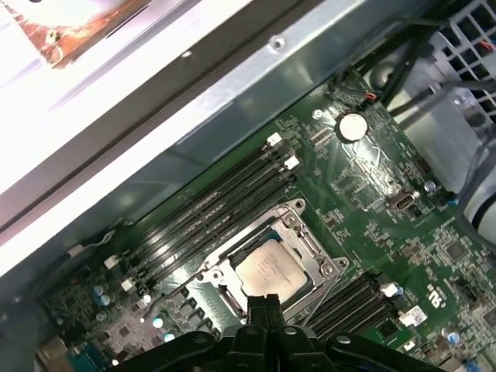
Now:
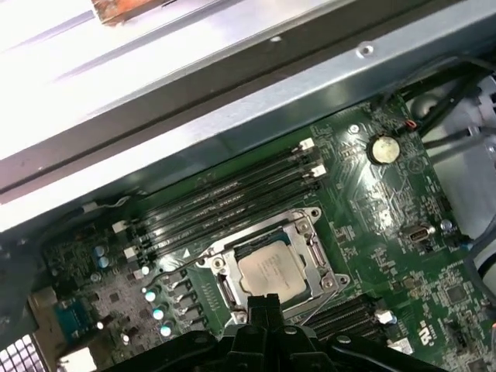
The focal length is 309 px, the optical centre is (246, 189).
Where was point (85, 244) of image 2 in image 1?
[84, 287]
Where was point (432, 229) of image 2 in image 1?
[417, 193]
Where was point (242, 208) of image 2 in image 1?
[227, 216]
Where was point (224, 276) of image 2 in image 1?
[225, 286]
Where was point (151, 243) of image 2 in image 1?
[147, 271]
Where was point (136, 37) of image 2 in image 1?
[88, 74]
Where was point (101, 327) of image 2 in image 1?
[116, 363]
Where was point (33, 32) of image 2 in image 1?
out of view
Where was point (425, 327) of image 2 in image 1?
[433, 290]
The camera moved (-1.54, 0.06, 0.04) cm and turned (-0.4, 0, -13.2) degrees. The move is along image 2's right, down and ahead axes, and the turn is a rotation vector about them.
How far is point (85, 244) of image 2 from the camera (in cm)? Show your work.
In image 1: (84, 287)
Lens distortion: small
Without the rotation = (84, 287) rotated by (0.4, 0, 13.2) degrees = (66, 245)
Disparity in x = 66 - 85 = -19 px
Pixels from centre = 66 - 246 = -180 px
Depth = (focal length × move right - pixels from centre × move ahead) / disparity = (309 × (-1.54) - (-180) × 0.04) / (-19) = (-475.86 - (-7.2)) / (-19) = -468.66 / (-19) = 24.7 cm
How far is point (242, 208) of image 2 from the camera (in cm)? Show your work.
In image 1: (227, 216)
Lens distortion: small
Without the rotation = (227, 216) rotated by (0.4, 0, 13.2) degrees = (222, 209)
Disparity in x = 222 - 242 = -20 px
Pixels from centre = 222 - 246 = -24 px
Depth = (focal length × move right - pixels from centre × move ahead) / disparity = (309 × (-1.54) - (-24) × 0.04) / (-20) = (-475.86 - (-0.96)) / (-20) = -474.9 / (-20) = 23.7 cm
